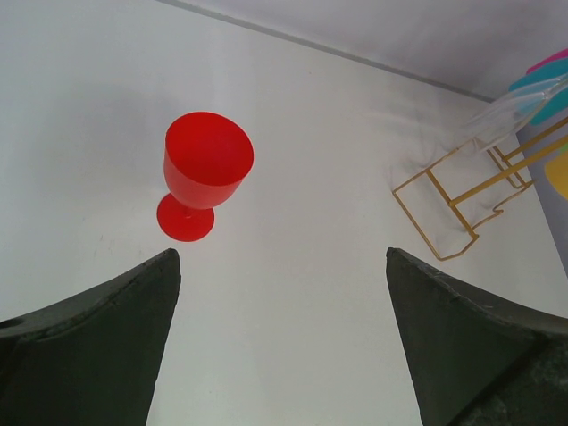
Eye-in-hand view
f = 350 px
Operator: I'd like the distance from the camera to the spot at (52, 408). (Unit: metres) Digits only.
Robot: 0.071
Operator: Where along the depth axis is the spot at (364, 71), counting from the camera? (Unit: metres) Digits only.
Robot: 0.723
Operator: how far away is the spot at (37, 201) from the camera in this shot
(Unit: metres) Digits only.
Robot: 0.404
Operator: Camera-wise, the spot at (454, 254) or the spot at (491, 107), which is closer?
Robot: spot at (491, 107)
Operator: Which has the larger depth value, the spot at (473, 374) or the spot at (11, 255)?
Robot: spot at (11, 255)
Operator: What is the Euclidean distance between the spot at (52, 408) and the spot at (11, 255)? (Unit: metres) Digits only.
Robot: 0.393
